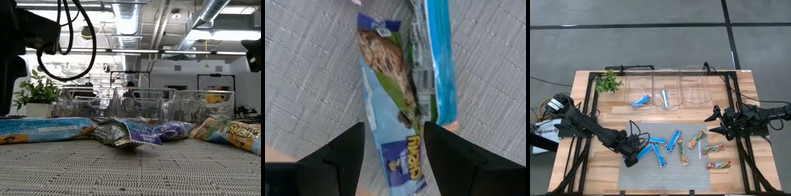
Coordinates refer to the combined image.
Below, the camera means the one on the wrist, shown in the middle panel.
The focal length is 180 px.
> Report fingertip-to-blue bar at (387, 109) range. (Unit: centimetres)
2.1
